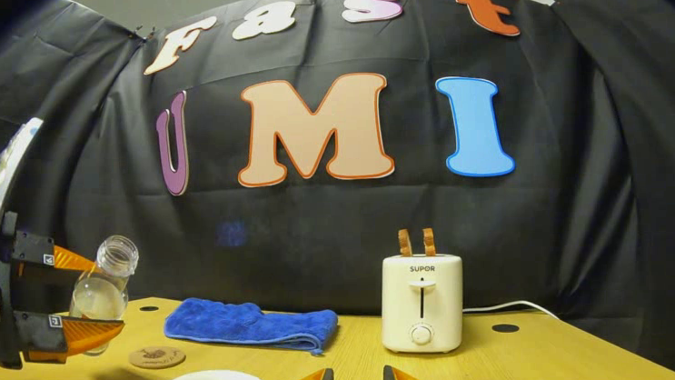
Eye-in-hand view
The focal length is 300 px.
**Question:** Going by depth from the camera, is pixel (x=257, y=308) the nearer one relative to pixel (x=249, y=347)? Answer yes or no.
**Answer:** No

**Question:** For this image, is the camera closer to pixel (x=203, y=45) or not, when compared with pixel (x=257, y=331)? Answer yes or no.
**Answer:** No

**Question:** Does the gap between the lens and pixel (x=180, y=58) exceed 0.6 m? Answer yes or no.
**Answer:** Yes

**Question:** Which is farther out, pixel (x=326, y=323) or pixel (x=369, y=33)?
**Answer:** pixel (x=369, y=33)

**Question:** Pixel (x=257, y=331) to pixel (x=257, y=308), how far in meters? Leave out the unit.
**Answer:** 0.127

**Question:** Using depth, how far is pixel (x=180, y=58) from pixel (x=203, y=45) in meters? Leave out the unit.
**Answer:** 0.109

